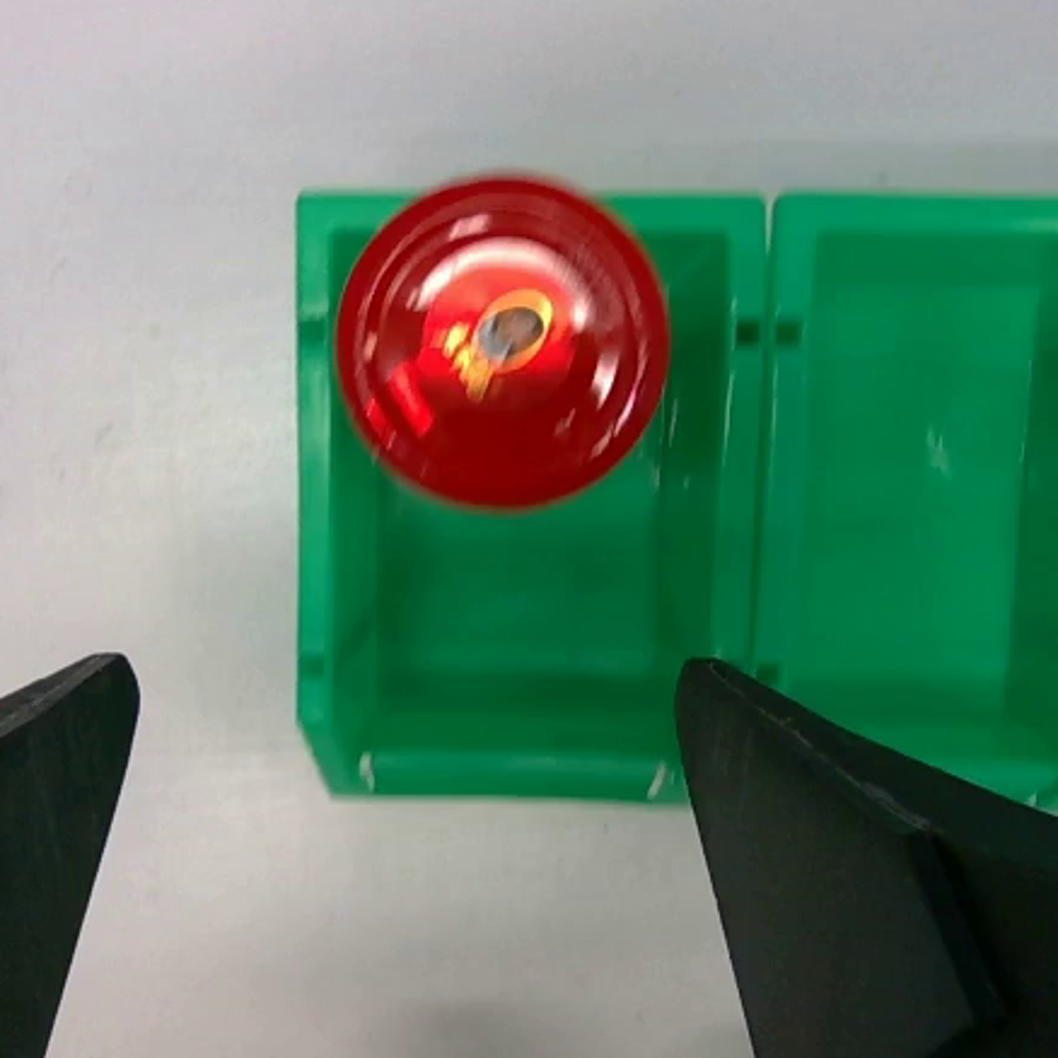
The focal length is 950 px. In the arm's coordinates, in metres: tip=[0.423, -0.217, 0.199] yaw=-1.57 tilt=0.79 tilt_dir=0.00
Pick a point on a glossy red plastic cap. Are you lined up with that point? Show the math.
Glossy red plastic cap: pixel (501, 324)
Going straight down, the gripper lands at: (425, 570)
Gap right in the picture ≈ 0.017 m
Gap up in the picture ≈ 0.060 m
Picture right, in the arm's axes = (cos(yaw), sin(yaw)) = (cos(-1.57), sin(-1.57)) = (0.001, -1.000)
Picture up, in the arm's axes = (-sin(yaw), cos(yaw)) = (1.000, 0.001)
Move = gap right × picture right + gap up × picture up = 0.017 × (0.001, -1.000) + 0.060 × (1.000, 0.001) = (0.060, -0.017) m
Goal = tip + move = (0.423, -0.217) + (0.060, -0.017) = (0.483, -0.234) m
Length of the move = √(0.060² + (-0.017)²) = 0.062 m
Lined up (within 0.02 m)? 0.062 ≥ 0.02, so no
